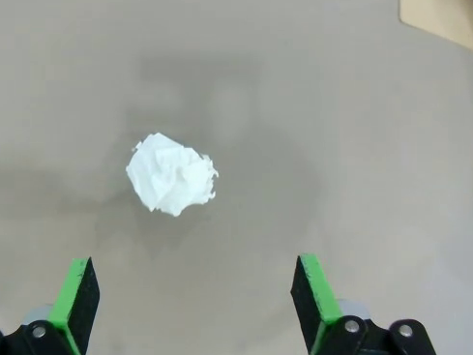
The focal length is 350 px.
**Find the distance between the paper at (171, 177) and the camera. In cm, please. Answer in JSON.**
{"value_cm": 20}

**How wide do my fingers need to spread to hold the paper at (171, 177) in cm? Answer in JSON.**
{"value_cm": 5}

